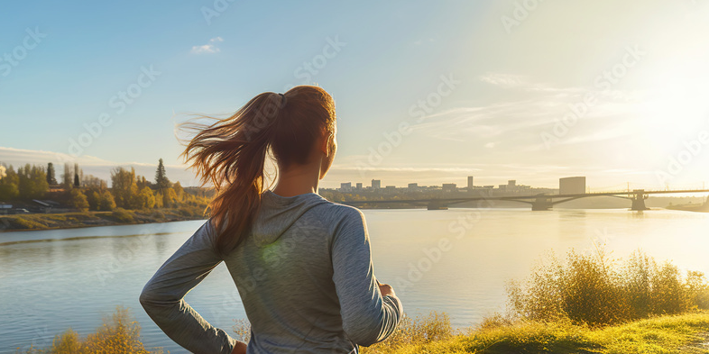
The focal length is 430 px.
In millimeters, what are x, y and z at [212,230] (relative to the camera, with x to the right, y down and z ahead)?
(-423, 160, 1265)

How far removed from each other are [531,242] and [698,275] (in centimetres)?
3088

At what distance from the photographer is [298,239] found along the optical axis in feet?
3.76

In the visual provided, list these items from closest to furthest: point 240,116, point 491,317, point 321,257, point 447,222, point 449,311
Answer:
point 321,257 → point 240,116 → point 491,317 → point 449,311 → point 447,222

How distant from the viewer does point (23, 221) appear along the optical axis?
69.8 meters

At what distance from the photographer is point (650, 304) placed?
43.7 ft

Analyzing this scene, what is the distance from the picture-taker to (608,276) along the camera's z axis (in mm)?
12785

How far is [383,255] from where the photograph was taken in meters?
34.9

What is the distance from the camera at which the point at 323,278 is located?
46.1 inches

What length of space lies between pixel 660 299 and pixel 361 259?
52.6 ft

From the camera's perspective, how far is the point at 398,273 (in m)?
27.4

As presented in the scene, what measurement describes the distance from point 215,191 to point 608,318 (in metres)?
13.7

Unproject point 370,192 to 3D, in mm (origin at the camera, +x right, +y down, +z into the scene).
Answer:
(2503, 2571, 69711)

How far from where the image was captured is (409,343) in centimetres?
995

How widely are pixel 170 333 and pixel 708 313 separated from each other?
12.8 metres

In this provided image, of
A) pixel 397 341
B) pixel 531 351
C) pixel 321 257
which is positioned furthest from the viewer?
pixel 397 341

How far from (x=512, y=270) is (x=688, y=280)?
15338mm

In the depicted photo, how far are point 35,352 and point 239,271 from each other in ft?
58.0

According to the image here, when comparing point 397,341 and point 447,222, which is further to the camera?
point 447,222

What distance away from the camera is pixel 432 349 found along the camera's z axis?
6605 millimetres

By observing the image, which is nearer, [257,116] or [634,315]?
[257,116]

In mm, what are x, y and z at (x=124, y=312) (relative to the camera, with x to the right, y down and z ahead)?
(-7847, 4632, 14346)

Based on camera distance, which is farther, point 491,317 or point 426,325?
point 491,317
